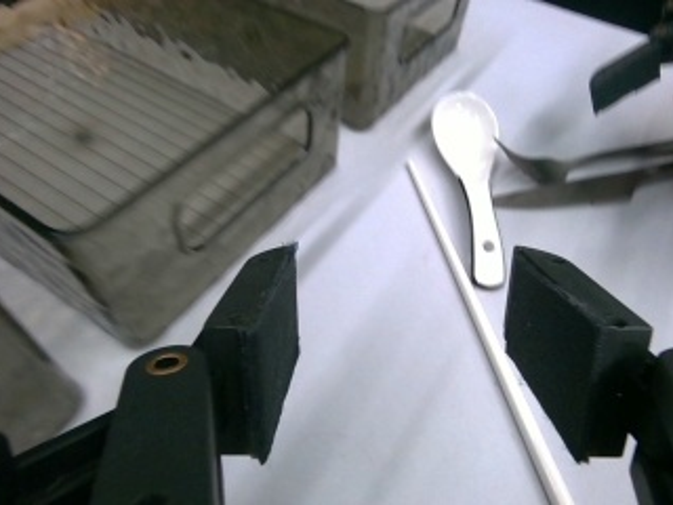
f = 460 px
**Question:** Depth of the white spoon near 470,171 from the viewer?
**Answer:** About 0.261 meters.

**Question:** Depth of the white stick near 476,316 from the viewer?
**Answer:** About 0.213 meters.

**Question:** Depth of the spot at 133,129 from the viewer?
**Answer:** About 0.280 meters.

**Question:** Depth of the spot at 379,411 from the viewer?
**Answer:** About 0.185 meters.

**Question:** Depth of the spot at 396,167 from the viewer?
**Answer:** About 0.274 meters.

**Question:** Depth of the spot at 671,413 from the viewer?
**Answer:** About 0.057 meters.

